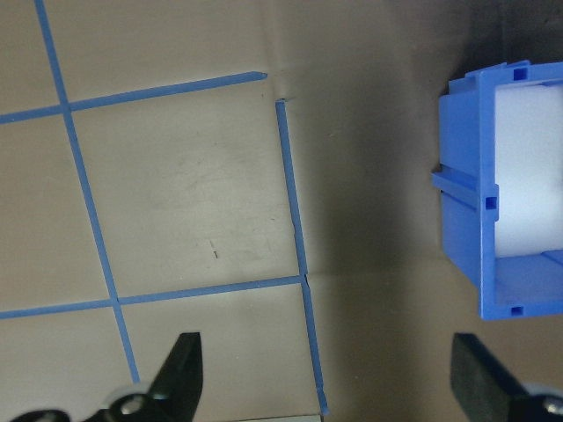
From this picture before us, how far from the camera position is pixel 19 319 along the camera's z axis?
527mm

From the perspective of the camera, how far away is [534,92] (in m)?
0.426

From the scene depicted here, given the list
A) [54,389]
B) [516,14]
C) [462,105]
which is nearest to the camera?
[462,105]

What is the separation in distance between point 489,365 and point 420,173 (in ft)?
1.189

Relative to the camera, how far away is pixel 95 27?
43.7cm

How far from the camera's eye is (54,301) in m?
0.518

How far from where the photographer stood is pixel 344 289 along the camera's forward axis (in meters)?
0.493

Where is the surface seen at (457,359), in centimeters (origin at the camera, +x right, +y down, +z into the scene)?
(5.7, 4.9, 13.3)

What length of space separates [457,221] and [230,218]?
0.811 feet

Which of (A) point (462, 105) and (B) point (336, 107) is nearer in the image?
(A) point (462, 105)

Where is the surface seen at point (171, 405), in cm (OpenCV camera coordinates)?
(-3.1, 5.3, 11.1)

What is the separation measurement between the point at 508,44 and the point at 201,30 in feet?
1.053

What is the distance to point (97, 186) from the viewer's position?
0.479 metres

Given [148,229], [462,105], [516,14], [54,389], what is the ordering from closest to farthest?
[462,105] < [516,14] < [148,229] < [54,389]

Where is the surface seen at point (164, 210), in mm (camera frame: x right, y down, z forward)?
(-142, -1, 482)

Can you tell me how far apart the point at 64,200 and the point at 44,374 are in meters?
0.247

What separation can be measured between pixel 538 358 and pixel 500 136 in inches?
11.01

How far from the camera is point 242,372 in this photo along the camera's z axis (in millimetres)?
527

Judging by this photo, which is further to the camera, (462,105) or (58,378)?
(58,378)

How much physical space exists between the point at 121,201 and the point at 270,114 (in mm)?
204

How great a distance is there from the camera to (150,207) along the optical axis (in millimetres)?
482

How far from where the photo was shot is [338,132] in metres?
0.450

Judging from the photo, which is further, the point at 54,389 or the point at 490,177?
the point at 54,389
